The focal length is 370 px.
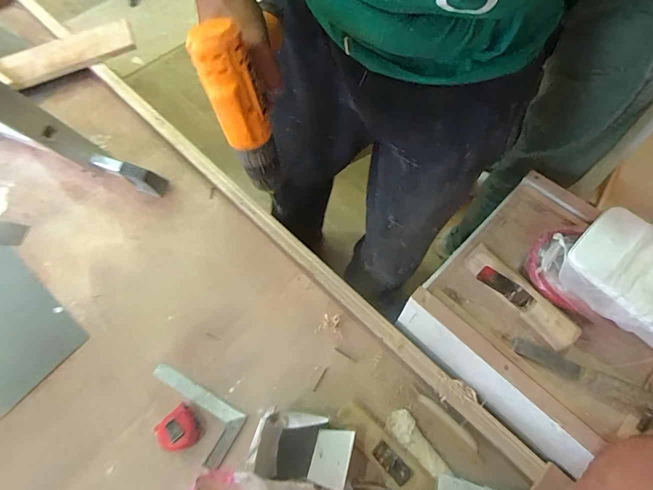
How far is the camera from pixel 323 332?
2.405ft

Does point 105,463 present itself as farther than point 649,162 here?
No

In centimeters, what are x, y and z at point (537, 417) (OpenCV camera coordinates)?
(30.2, 24.6, 52.2)

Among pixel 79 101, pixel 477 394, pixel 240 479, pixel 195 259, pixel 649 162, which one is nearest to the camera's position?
pixel 240 479

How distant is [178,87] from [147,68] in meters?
0.19

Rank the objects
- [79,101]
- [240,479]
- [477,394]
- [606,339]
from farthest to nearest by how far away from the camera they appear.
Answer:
[79,101], [477,394], [606,339], [240,479]

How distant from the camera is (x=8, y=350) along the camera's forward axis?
0.75 meters

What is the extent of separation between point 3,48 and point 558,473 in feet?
5.95

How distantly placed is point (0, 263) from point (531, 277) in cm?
112.7

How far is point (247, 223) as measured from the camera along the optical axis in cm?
84.5

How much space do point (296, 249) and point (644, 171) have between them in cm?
130.0

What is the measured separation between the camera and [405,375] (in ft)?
2.24

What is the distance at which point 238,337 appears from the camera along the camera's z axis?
746 mm

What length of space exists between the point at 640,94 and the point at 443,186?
31.9 centimetres

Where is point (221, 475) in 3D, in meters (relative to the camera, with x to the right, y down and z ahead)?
(-0.147, 0.322, 0.512)

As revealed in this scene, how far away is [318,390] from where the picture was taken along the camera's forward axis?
2.249ft

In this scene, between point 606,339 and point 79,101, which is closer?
point 606,339

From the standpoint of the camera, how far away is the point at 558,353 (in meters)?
0.54

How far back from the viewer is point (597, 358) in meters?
0.54

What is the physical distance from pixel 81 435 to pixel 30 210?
56.3 cm

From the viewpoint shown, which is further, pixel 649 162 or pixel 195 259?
pixel 649 162

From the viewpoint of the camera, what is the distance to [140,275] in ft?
2.64

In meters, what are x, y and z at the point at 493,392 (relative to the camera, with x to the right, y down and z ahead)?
(0.266, 0.235, 0.582)
